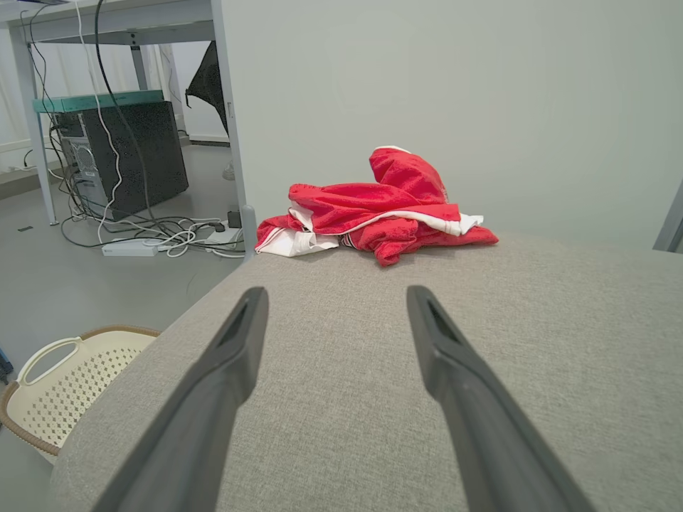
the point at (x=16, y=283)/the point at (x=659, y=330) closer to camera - The point at (x=659, y=330)
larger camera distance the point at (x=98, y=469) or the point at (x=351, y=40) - The point at (x=351, y=40)
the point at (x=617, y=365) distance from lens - 246 mm
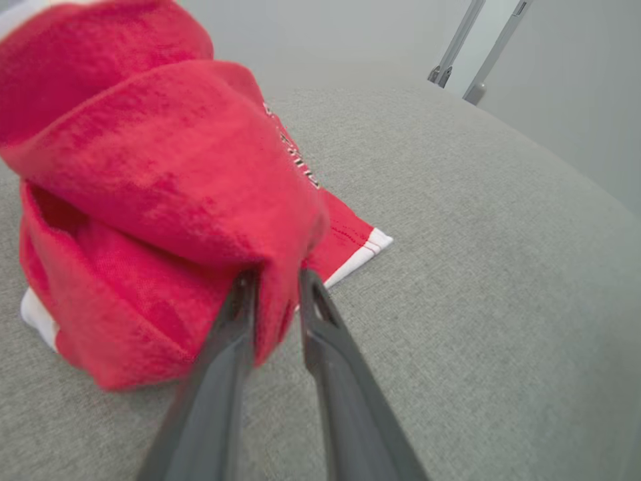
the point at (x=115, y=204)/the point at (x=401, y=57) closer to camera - The point at (x=115, y=204)
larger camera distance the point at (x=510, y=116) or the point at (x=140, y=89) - The point at (x=510, y=116)
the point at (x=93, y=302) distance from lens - 85 mm
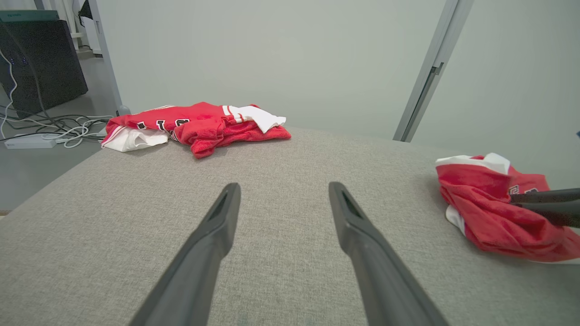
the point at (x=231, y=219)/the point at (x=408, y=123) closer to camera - The point at (x=231, y=219)
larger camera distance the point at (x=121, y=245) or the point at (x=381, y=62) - The point at (x=381, y=62)
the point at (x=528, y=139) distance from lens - 701 mm
